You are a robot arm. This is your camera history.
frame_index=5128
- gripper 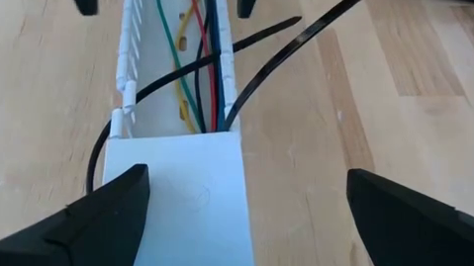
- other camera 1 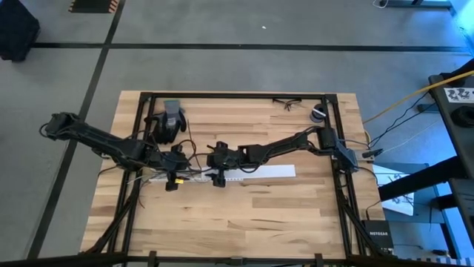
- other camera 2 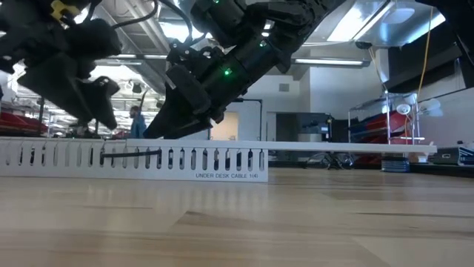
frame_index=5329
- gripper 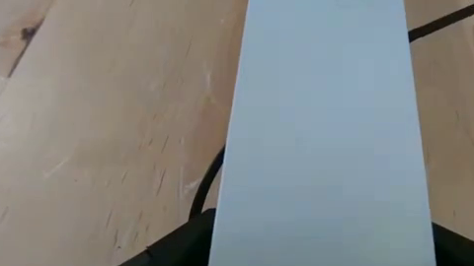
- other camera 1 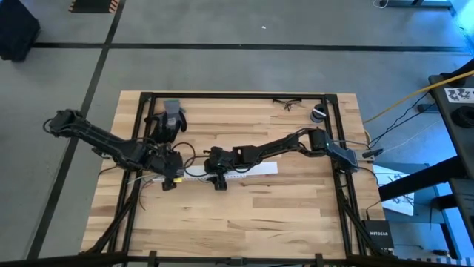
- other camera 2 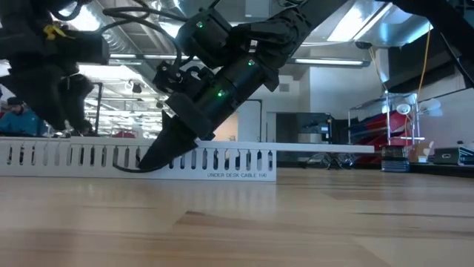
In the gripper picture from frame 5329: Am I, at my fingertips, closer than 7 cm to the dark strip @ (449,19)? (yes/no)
No

